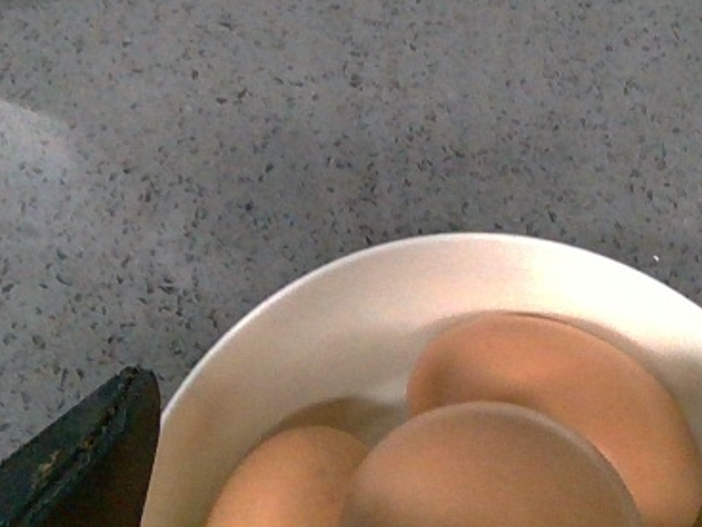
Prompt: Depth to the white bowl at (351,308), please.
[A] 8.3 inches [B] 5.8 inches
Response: [B] 5.8 inches

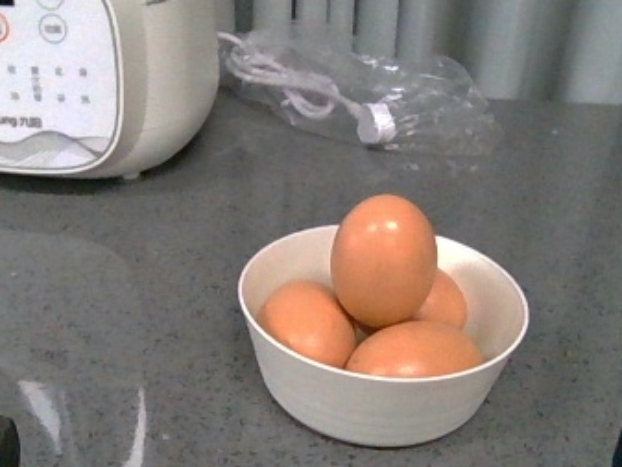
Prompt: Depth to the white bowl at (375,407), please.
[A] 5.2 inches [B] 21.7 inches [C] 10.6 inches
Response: [C] 10.6 inches

